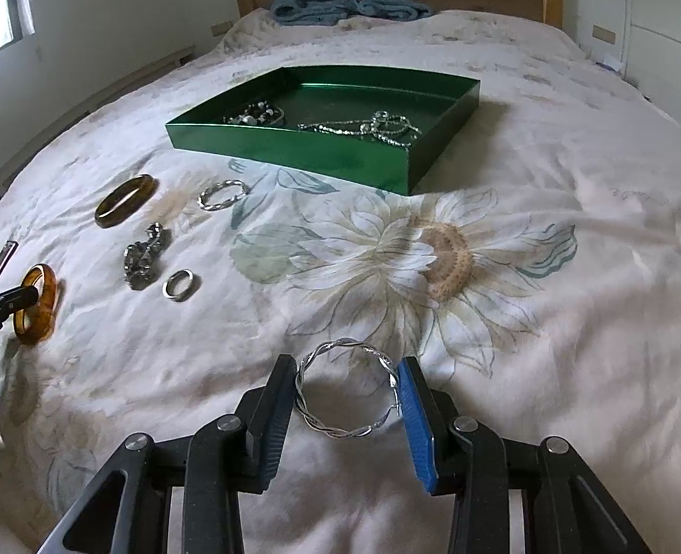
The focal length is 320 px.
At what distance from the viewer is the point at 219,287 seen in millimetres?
162

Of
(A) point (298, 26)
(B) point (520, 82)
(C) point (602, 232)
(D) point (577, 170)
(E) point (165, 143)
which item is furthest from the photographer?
(A) point (298, 26)

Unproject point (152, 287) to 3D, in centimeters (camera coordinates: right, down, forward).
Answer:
(-11.7, 0.6, 17.2)

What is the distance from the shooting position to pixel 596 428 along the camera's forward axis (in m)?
0.087

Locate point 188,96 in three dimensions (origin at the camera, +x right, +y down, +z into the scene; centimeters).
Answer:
(-33.3, -39.3, 54.8)

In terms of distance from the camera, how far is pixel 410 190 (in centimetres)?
19.4

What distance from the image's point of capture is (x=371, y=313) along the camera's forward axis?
139mm

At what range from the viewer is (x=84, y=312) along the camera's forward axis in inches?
6.59

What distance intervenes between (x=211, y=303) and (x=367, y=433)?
102mm

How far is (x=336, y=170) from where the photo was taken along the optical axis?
0.215 m

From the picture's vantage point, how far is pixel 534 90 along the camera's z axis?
0.339 meters

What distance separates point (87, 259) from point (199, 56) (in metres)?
2.269

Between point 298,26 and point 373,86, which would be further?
point 298,26

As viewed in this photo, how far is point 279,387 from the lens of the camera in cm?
9.2

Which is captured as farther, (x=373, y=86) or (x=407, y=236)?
(x=373, y=86)

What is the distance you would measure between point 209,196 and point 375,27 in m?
1.301

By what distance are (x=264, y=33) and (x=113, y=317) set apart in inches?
60.86
